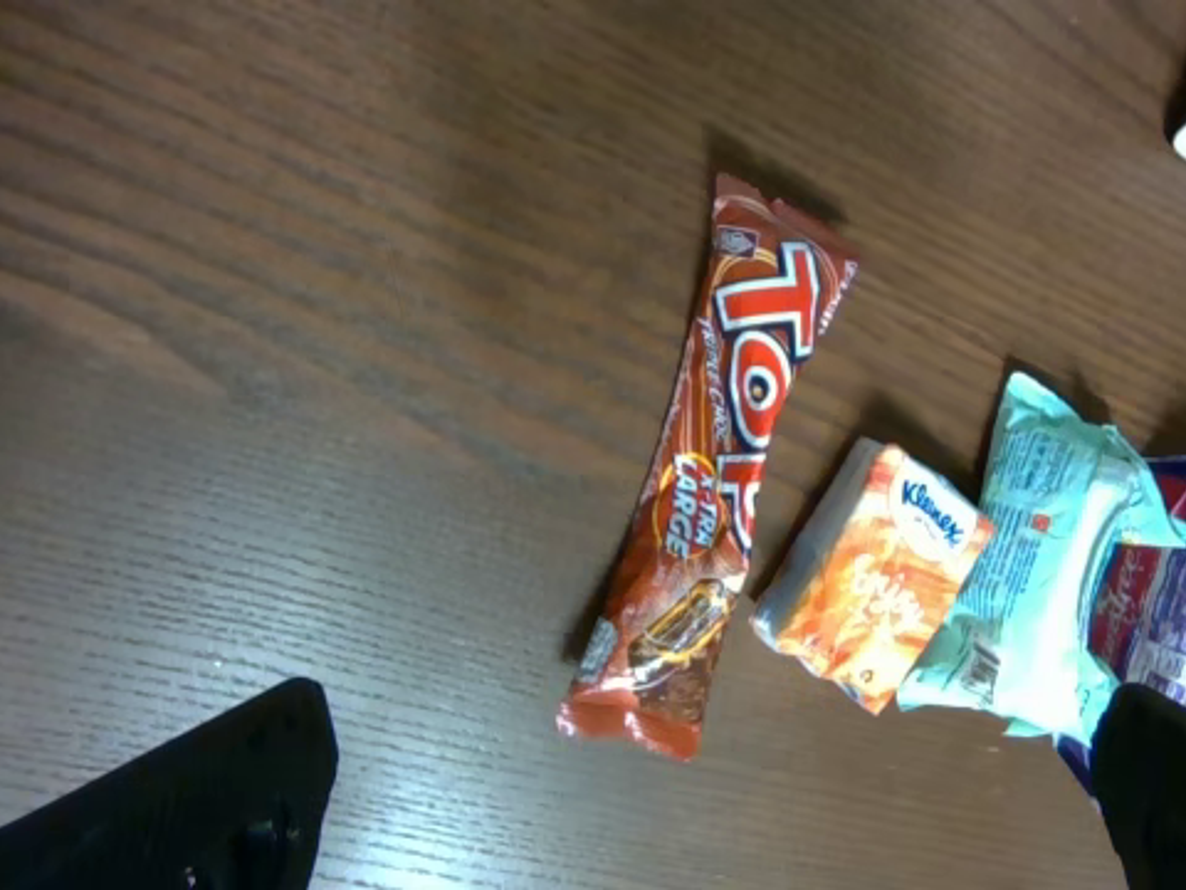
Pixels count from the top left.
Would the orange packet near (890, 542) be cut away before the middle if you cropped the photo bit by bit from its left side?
no

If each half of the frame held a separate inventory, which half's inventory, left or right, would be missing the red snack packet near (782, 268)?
left

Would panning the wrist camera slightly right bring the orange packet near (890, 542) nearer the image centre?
yes

